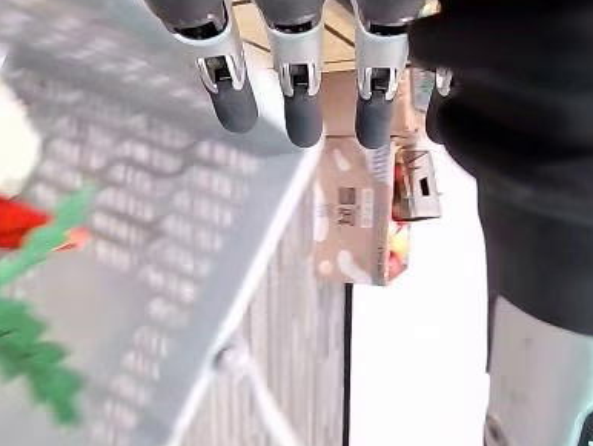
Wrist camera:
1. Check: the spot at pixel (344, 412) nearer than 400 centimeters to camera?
yes
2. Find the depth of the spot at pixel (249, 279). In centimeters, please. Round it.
approx. 24 centimeters
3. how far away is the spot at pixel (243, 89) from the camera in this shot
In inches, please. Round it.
approx. 6 inches
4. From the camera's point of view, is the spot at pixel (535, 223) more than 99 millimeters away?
no
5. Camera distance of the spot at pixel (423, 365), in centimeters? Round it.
approx. 180 centimeters
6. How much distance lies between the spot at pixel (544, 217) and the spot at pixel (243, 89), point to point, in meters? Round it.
approx. 0.12 meters
